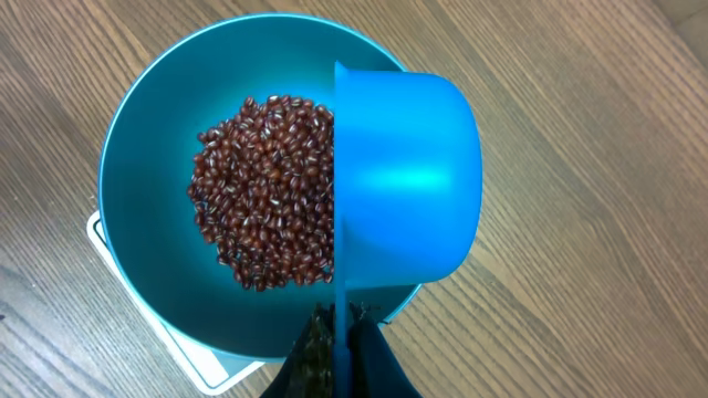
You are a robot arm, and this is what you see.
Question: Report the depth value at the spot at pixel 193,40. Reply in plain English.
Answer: Its depth is about 173 mm.

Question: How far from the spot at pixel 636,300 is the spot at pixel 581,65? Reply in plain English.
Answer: About 201 mm apart.

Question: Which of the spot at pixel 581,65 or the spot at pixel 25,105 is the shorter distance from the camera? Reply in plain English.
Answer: The closer one is the spot at pixel 25,105.

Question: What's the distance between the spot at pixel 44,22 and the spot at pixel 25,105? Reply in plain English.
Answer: They're about 64 mm apart.

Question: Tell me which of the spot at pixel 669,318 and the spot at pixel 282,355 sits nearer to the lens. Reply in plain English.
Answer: It looks like the spot at pixel 282,355 is nearer.

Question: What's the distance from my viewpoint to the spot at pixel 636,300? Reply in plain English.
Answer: It's roughly 293 mm from the lens.

